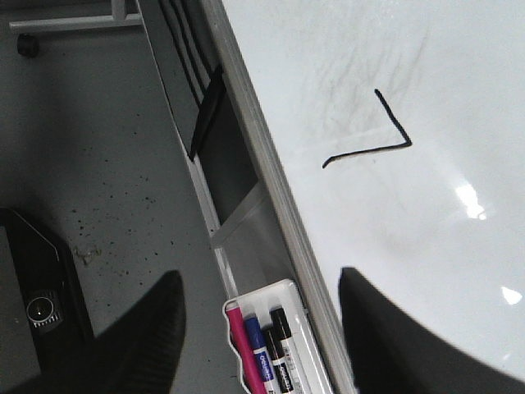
Say the depth of the black marker near [274, 346]. 42.6 centimeters
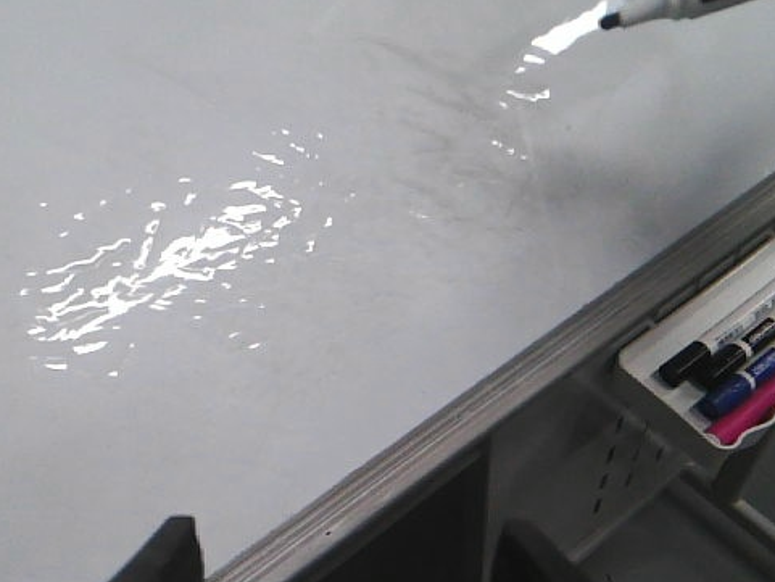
Say the depth of the marker near [690, 360]. 49.7 centimeters
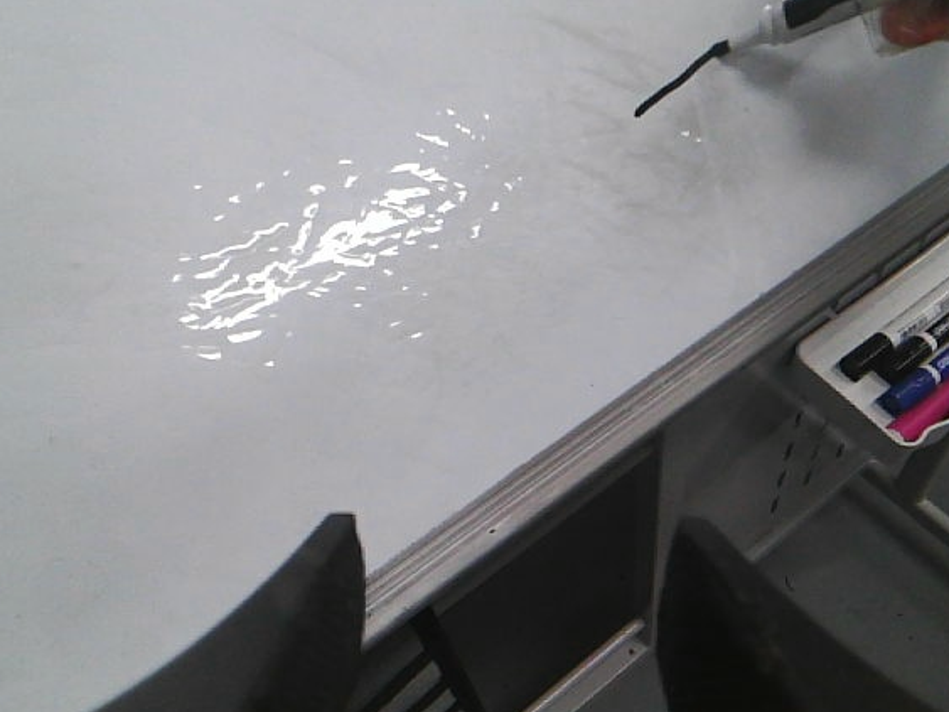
Say the depth of the marker near [873, 353]. 49.6 centimeters
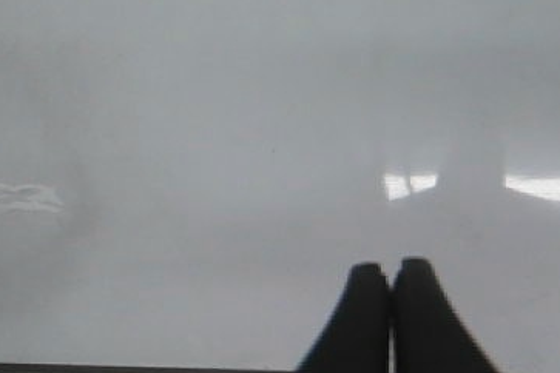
Say the depth of the whiteboard near [250, 26]. 31.6 centimeters
